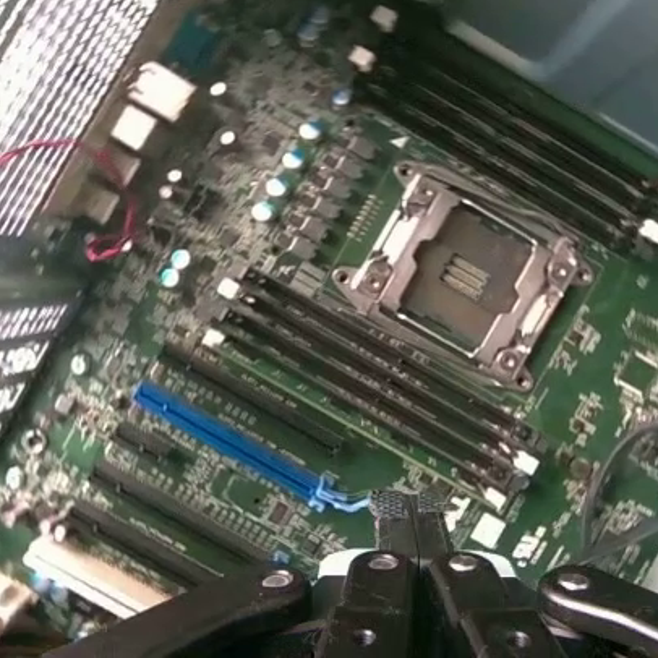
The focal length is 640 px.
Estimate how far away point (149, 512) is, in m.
0.281
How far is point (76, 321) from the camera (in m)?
0.289
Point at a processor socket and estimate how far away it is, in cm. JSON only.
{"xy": [456, 273], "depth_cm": 29.1}
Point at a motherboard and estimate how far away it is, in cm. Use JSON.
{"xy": [405, 276], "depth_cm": 28.4}
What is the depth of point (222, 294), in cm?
27.0
